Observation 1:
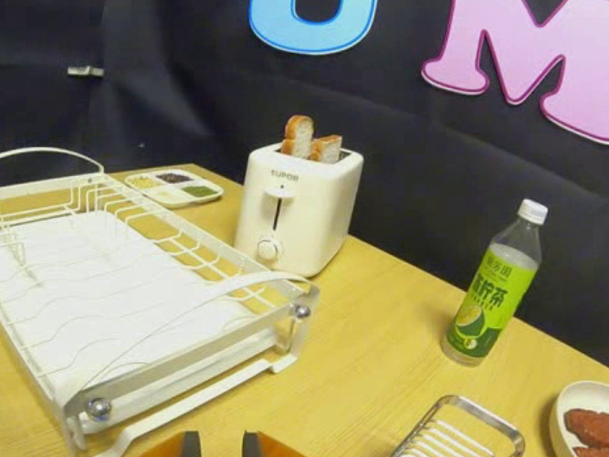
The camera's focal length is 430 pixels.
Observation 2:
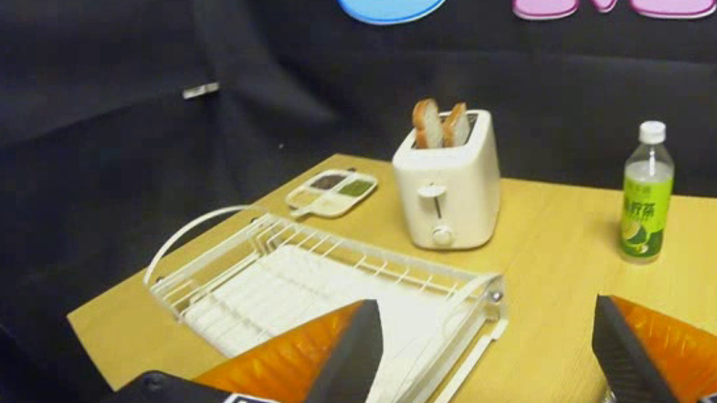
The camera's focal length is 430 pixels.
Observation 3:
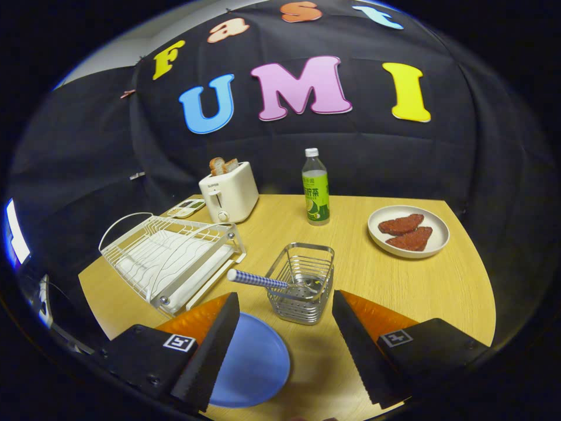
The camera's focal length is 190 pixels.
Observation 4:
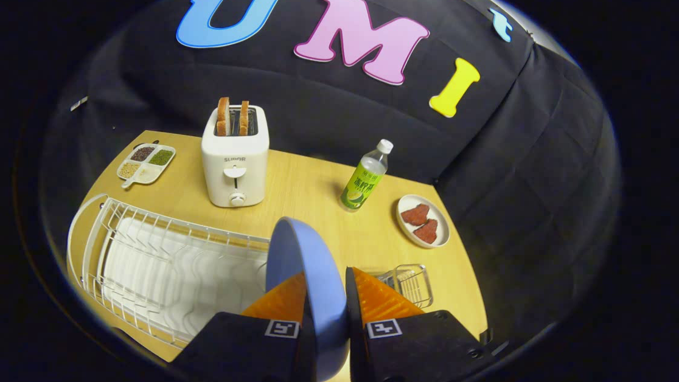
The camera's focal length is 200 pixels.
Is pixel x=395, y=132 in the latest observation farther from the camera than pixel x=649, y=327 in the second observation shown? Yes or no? yes
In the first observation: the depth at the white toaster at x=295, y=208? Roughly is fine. 50 centimetres
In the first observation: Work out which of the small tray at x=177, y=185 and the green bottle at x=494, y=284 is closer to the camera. the green bottle
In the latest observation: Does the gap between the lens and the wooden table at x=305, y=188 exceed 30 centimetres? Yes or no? yes
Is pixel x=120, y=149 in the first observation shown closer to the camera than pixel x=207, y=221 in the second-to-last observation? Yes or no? no
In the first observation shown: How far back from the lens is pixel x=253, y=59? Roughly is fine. 81 centimetres
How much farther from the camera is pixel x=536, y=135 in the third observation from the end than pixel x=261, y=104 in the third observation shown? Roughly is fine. 11 centimetres
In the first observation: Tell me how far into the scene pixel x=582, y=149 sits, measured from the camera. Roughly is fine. 56 centimetres
